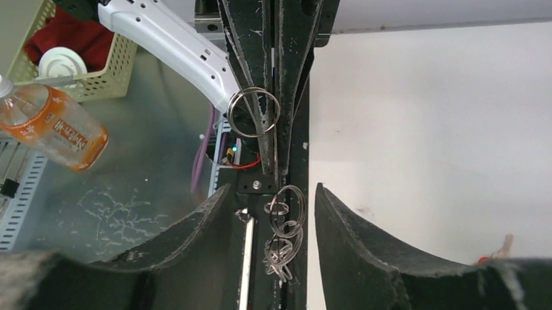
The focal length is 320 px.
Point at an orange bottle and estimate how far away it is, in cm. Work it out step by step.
Pixel: (47, 122)
Opposite edges: (26, 144), (57, 90)
Apparent span = √((57 − 26)² + (144 − 90)²) = 62 px
Physical span ≈ 9.3 cm
Distance from the camera = focal length × physical span ÷ apparent span = 320 × 9.3 ÷ 62 = 48.0 cm
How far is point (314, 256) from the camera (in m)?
0.472
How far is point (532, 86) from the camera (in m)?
0.547
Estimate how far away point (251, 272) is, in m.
0.469
